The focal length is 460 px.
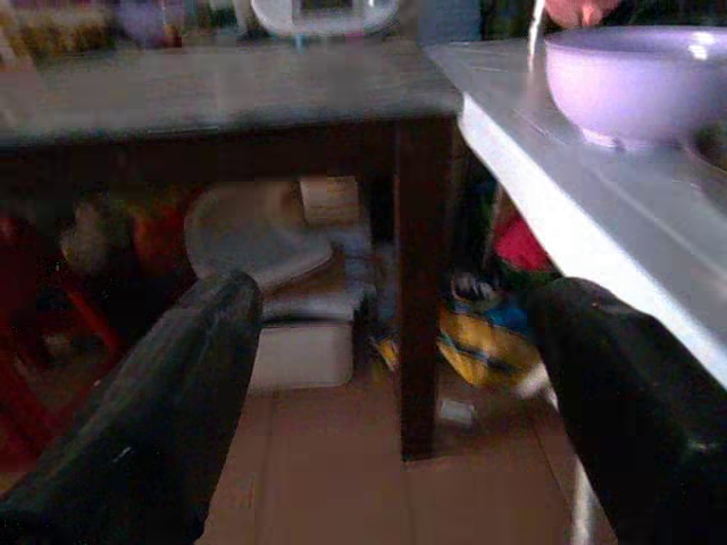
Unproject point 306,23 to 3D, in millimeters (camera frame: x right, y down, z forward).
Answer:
(-91, -398, 752)

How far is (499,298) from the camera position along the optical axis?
91.3 centimetres

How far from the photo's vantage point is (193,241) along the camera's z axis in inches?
40.18

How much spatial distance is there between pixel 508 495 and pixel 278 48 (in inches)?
33.82

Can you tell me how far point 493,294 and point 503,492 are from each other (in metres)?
0.362

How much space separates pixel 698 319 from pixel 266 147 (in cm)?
42.6

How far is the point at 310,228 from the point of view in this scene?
1.033 m

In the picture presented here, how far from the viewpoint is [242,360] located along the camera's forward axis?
8.8 cm

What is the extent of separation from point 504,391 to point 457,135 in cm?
55.2

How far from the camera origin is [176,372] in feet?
0.214

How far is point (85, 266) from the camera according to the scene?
1.054m

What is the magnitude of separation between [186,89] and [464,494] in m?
0.780

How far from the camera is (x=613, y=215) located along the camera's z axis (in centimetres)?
23.7

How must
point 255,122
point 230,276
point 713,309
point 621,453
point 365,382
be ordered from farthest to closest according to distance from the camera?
point 365,382 > point 255,122 > point 713,309 > point 230,276 > point 621,453

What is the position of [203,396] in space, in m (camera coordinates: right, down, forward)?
(-0.024, 0.020, 0.070)

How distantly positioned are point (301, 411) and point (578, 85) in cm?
83.5

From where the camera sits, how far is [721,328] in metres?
0.162

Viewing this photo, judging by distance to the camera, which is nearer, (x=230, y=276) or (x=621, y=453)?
(x=621, y=453)

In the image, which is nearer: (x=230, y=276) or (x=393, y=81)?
(x=230, y=276)

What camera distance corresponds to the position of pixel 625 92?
0.280m

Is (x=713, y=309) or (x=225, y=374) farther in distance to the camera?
(x=713, y=309)

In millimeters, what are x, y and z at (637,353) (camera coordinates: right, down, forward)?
(42, 13, 69)

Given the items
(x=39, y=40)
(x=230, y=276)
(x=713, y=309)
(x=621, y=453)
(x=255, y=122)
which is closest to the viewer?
(x=621, y=453)
